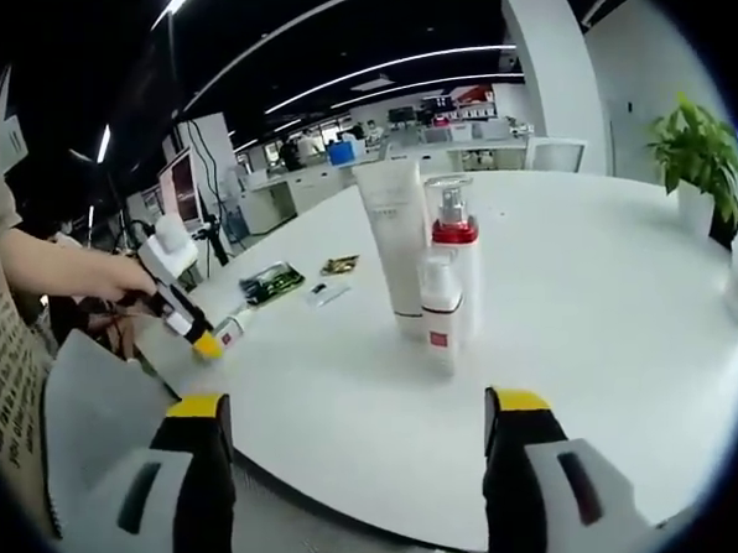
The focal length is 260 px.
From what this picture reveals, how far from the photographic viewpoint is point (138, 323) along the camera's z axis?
1.666ft

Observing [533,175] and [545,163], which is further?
[545,163]

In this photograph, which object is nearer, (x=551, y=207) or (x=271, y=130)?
(x=551, y=207)

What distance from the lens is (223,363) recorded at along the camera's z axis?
316 mm

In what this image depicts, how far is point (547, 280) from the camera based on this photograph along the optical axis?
1.003 ft

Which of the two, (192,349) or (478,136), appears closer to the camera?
(192,349)

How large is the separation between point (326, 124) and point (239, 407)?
6036 mm

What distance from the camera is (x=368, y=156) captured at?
9.400 ft

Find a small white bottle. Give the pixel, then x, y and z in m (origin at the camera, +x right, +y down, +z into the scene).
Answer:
(435, 314), at (0.051, 0.029, 0.195)

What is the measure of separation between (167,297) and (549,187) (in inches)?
38.76

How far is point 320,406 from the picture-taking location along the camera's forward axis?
0.231 m

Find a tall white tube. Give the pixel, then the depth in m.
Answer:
[394,245], 0.239 m

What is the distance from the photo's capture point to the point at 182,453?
5.1 centimetres

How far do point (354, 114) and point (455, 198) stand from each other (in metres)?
5.983

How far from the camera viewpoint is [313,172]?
279.1 centimetres

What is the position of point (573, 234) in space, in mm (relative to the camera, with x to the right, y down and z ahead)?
(400, -83, 387)

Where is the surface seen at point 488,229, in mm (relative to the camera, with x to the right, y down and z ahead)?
(243, -96, 485)

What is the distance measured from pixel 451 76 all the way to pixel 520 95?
62.33 inches

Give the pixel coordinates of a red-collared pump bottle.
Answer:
(469, 275)

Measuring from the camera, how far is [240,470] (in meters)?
0.184
